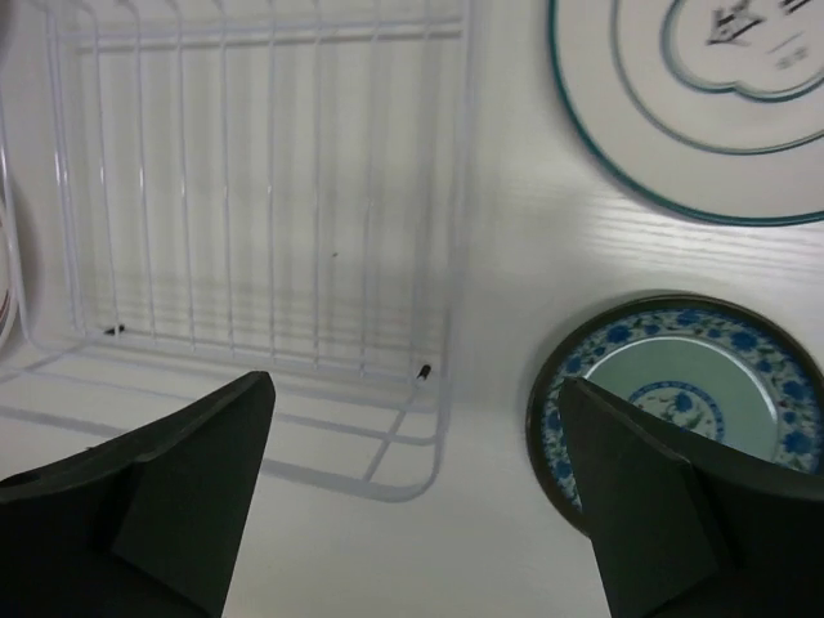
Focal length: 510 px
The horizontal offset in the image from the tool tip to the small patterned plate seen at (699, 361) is 5.9 in right.
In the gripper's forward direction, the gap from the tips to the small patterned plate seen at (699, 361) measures 2.9 in.
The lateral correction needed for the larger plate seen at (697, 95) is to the right.
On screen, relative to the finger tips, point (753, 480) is lower.
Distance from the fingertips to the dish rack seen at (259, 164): 9.1 in.
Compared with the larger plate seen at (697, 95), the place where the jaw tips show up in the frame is lower.
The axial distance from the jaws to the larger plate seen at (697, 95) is 6.5 in.
